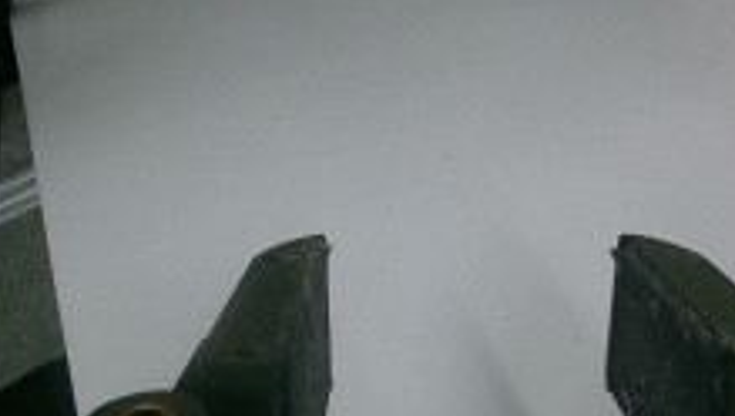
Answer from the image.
Point (88, 149) sits 24 centimetres from the camera.
Comparing point (263, 317) with point (565, 337), the nearer to the camera is point (263, 317).
The range from the camera to point (417, 196) is 20 centimetres.
The depth of point (367, 21) exceeds that of point (464, 98) by 3 centimetres.
